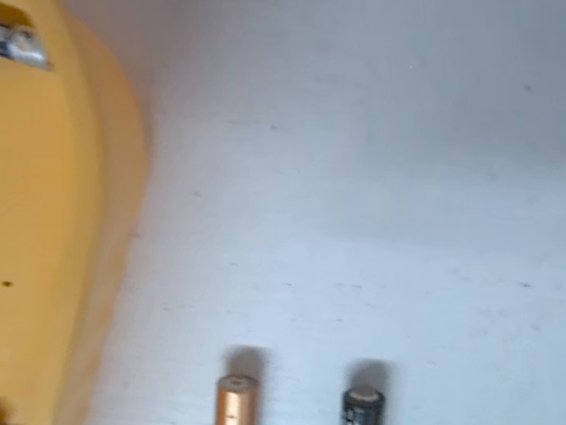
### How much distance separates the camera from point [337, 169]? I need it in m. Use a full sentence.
Point [337, 169] lies at roughly 0.172 meters from the camera.

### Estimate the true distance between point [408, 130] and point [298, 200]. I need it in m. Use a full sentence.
The segment joining point [408, 130] and point [298, 200] has a length of 0.037 meters.

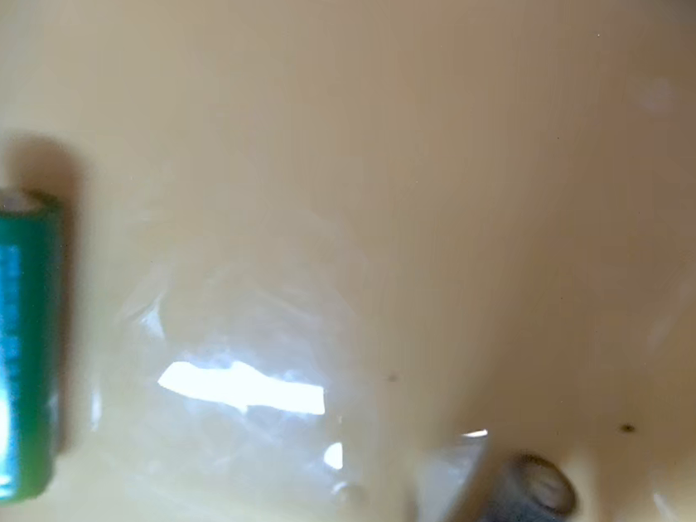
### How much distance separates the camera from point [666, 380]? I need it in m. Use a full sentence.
Point [666, 380] lies at roughly 0.079 meters from the camera.

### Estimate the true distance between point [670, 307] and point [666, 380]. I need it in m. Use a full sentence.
The segment joining point [670, 307] and point [666, 380] has a length of 0.012 meters.

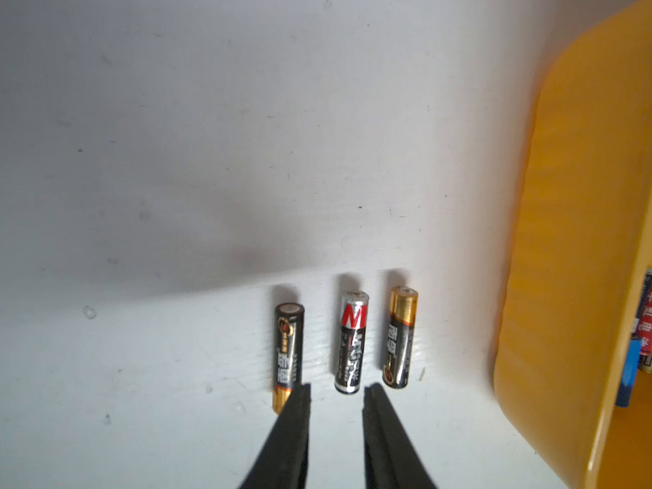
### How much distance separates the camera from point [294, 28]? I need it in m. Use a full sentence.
Point [294, 28] lies at roughly 0.116 meters from the camera.

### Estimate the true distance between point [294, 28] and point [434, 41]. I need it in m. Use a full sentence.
The segment joining point [294, 28] and point [434, 41] has a length of 0.067 meters.

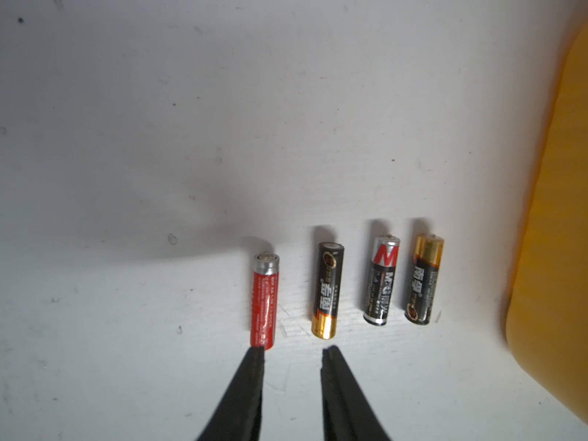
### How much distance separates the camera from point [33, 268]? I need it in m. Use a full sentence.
Point [33, 268] lies at roughly 0.121 meters from the camera.

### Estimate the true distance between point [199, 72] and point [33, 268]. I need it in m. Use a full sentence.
The segment joining point [199, 72] and point [33, 268] has a length of 0.120 meters.

